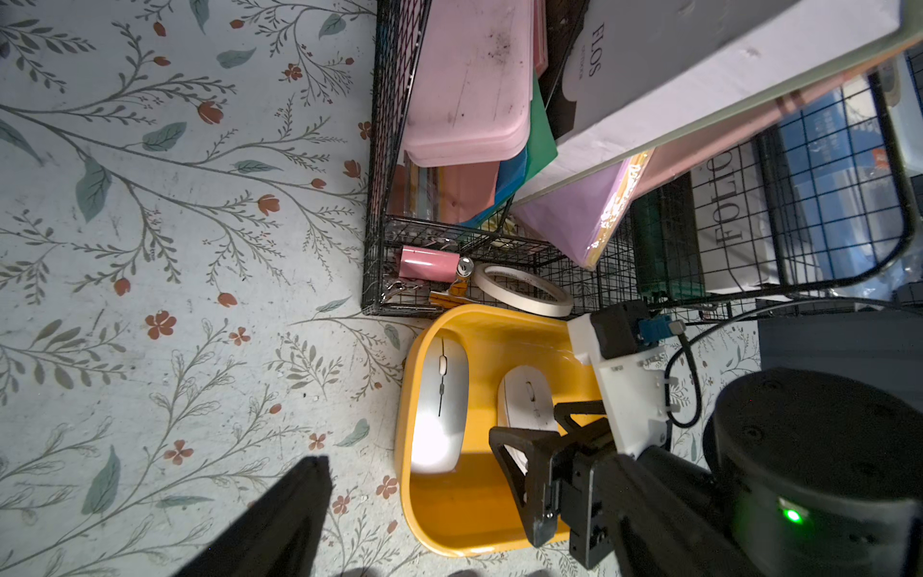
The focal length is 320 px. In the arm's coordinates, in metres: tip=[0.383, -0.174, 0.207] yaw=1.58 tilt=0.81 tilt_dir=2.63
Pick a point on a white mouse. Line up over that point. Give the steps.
White mouse: pixel (440, 405)
Going straight down, the gripper lands at: (352, 400)
Gap right in the image ~ 0.064 m
Gap up in the image ~ -0.004 m
Image right, in the arm's axes = (cos(yaw), sin(yaw)) = (cos(1.58), sin(1.58)) = (-0.009, 1.000)
Image up, in the arm's axes = (-sin(yaw), cos(yaw)) = (-1.000, -0.009)
Move = gap right * image right + gap up * image up = 0.064 * (-0.009, 1.000) + (-0.004) * (-1.000, -0.009) = (0.003, 0.064) m
New position = tip + move = (0.383, -0.174) + (0.003, 0.064) = (0.386, -0.110) m
Distance to move = sqrt(0.003**2 + 0.064**2) = 0.064 m
Already lined up (within 0.02 m)? 0.064 >= 0.02, so no
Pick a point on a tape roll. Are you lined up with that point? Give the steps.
Tape roll: pixel (559, 307)
Going straight down, the gripper lands at: (352, 400)
Gap right in the image ~ 0.142 m
Gap up in the image ~ 0.069 m
Image right, in the arm's axes = (cos(yaw), sin(yaw)) = (cos(1.58), sin(1.58)) = (-0.009, 1.000)
Image up, in the arm's axes = (-sin(yaw), cos(yaw)) = (-1.000, -0.009)
Move = gap right * image right + gap up * image up = 0.142 * (-0.009, 1.000) + 0.069 * (-1.000, -0.009) = (-0.070, 0.141) m
New position = tip + move = (0.383, -0.174) + (-0.070, 0.141) = (0.313, -0.033) m
Distance to move = sqrt((-0.070)**2 + 0.141**2) = 0.157 m
Lined up (within 0.02 m)? 0.157 >= 0.02, so no
